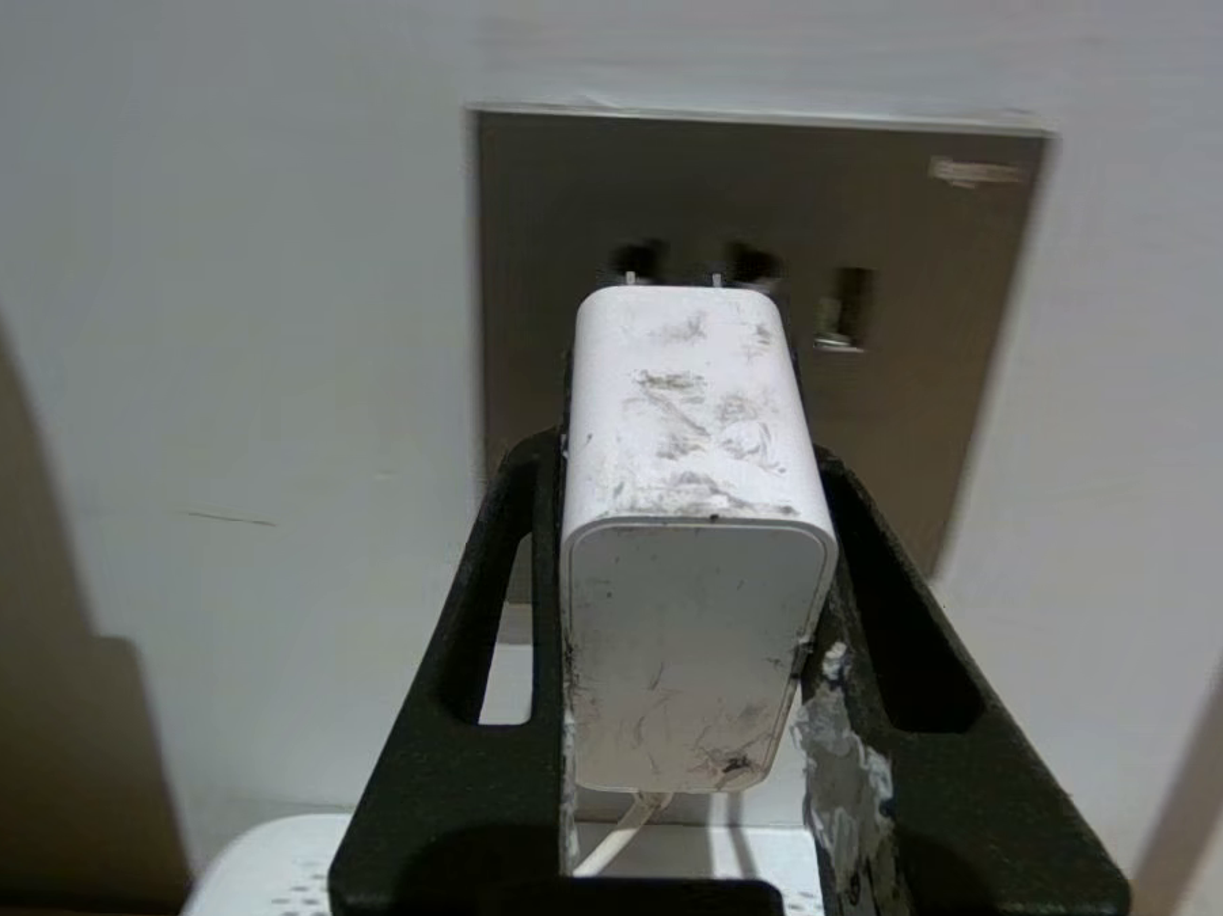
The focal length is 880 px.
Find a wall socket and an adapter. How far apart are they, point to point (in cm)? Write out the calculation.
Wall socket: at (922, 341), depth ≈ 15.0 cm
Adapter: at (686, 542), depth ≈ 9.2 cm
Difference in the image plane ≈ 5.6 cm
Depth difference = 15.0 − 9.2 = 5.8 cm
Straight-line distance = √(difference in the image plane² + depth difference²) = √(5.6² + 5.8²) = 8.1 cm
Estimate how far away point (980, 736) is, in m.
0.08
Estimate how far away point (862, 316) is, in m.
0.15
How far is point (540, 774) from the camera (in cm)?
7.7
